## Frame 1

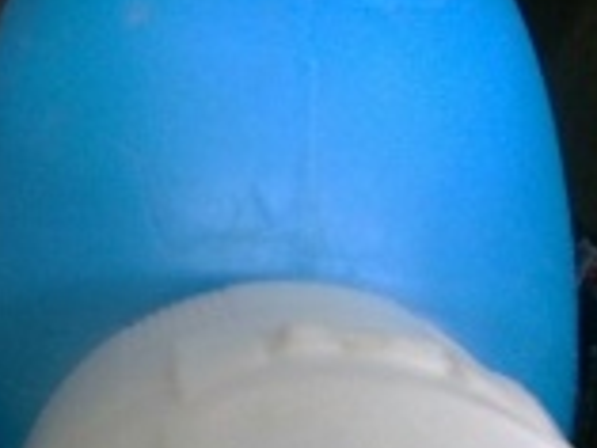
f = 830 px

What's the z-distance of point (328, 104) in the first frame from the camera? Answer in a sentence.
I'd estimate 7.4 centimeters.
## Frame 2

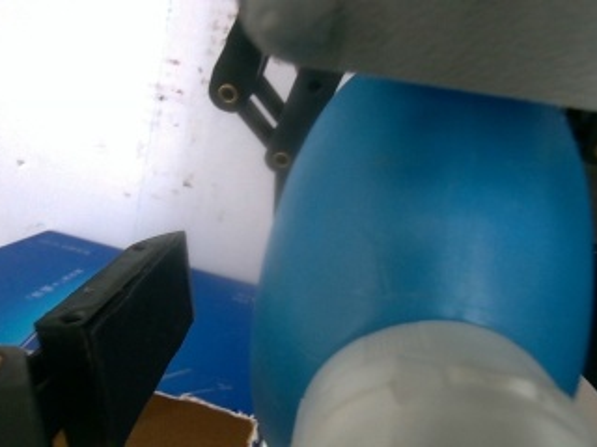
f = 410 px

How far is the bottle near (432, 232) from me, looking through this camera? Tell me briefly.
Estimated at 5.5 centimeters.
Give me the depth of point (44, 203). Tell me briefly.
Depth: 39.4 centimeters.
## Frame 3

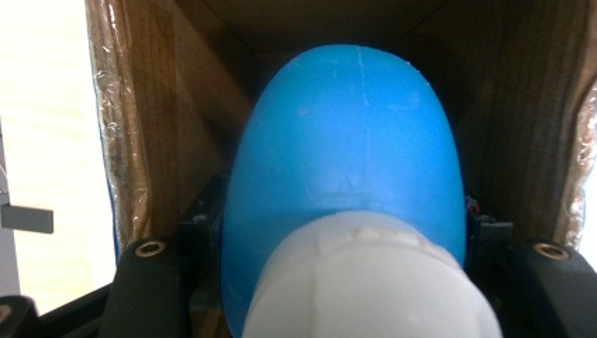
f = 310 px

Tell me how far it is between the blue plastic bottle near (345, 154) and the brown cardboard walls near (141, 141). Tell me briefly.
Approximately 4.8 centimeters.
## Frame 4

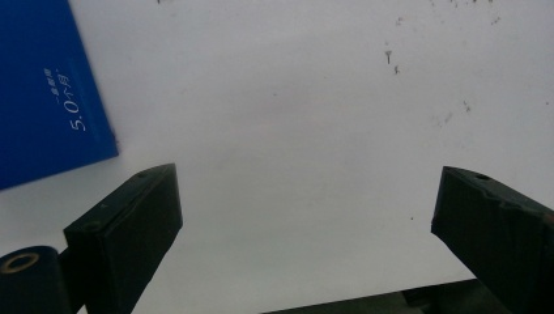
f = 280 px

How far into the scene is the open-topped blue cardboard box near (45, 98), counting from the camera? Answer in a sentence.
I'd say 14.0 centimeters.
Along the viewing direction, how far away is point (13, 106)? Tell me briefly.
About 12.3 centimeters from the camera.
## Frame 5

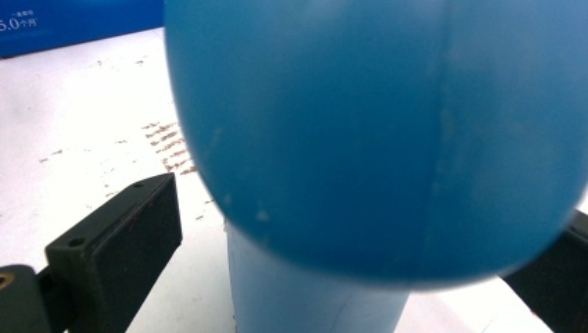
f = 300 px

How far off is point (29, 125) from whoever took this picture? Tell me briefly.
Maybe 24.6 centimeters.
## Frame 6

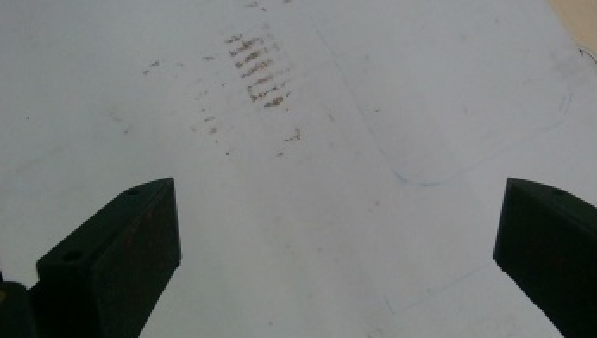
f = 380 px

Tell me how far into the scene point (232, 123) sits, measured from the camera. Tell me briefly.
Roughly 30.5 centimeters from the viewpoint.
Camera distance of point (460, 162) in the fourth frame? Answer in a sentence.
Point (460, 162) in the fourth frame sits about 18.7 centimeters away.
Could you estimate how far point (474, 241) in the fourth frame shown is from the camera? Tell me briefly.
7.8 centimeters.
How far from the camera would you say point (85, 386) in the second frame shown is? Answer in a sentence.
I'd estimate 6.7 centimeters.
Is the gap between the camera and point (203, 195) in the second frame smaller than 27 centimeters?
nope
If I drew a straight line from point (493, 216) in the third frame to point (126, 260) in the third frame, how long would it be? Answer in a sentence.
The distance is about 8.9 centimeters.
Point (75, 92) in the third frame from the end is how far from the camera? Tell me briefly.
16.0 centimeters or so.
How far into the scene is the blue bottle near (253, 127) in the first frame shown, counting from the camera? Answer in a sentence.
The blue bottle near (253, 127) in the first frame shown sits about 7.2 centimeters away.
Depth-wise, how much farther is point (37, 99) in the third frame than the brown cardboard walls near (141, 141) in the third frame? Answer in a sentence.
Point (37, 99) in the third frame is 17.7 centimeters farther back.
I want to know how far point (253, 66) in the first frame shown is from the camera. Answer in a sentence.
The depth is 7.3 centimeters.
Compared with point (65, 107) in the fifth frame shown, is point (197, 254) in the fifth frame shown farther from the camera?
nope
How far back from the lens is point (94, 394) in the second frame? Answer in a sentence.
Point (94, 394) in the second frame sits about 6.8 centimeters away.
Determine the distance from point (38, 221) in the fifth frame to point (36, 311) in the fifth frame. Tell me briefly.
Straight line: 17.7 centimeters.
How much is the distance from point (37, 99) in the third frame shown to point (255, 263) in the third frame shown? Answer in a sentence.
It's about 28.1 centimeters.
